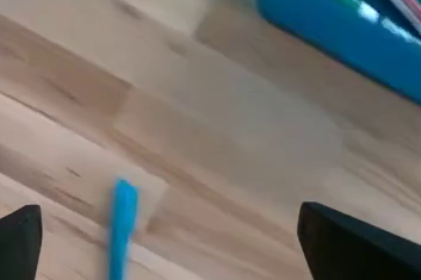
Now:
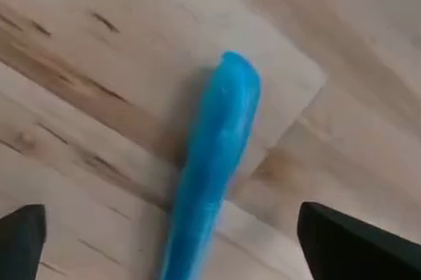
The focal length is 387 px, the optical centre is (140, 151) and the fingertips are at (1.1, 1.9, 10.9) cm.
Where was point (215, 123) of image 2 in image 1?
[118, 207]
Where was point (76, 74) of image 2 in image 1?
[65, 193]
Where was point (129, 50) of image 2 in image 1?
[85, 183]
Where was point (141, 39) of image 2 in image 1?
[90, 178]
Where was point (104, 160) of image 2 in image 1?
[80, 230]
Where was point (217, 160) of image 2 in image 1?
[121, 222]
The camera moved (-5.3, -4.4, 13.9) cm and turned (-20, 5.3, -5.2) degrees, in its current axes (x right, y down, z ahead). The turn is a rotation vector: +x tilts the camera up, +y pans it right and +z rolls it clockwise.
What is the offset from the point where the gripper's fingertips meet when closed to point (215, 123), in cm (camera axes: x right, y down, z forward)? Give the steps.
In image 1: (118, 207)
Lens distortion: small
Corrected for the turn = (118, 207) rotated by (20, -5.3, 5.2) degrees = (82, 66)
Shift in x = 82 - 215 = -133 px
Pixels from centre = 82 - 140 = -58 px
Depth = (focal length × move right - pixels from centre × move ahead) / shift = (387 × (-5.3) - (-58) × 13.9) / (-133) = (-2051.1 - (-806.2)) / (-133) = -1244.9 / (-133) = 9.4 cm
Right of the camera = (x - centre x) × depth / focal length = (215 - 140) × 9.4 / 387 = 1.8 cm
Down from the camera = (y - centre y) × depth / focal length = (123 - 151) × 9.4 / 387 = -0.7 cm
Offset = (right, down, depth) - fingertips = (1.8, -0.7, 9.4) - (1.1, 1.9, 10.9) = (0.7, -2.6, -1.5) cm
Between the fingers? no
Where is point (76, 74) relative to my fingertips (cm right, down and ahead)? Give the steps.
In image 1: (65, 193)
Lens distortion: small
Corrected for the turn = (65, 193) rotated by (20, -5.3, 5.2) degrees = (27, 46)
Shift in x = 27 - 76 = -49 px
Pixels from centre = 27 - 140 = -113 px
Depth = (focal length × move right - pixels from centre × move ahead) / shift = (387 × (-5.3) - (-113) × 13.9) / (-49) = (-2051.1 - (-1570.7)) / (-49) = -480.4 / (-49) = 9.8 cm
Right of the camera = (x - centre x) × depth / focal length = (76 - 140) × 9.8 / 387 = -1.6 cm
Down from the camera = (y - centre y) × depth / focal length = (74 - 151) × 9.8 / 387 = -1.9 cm
Offset = (right, down, depth) - fingertips = (-1.6, -1.9, 9.8) - (1.1, 1.9, 10.9) = (-2.7, -3.8, -1.1) cm
Between the fingers? no
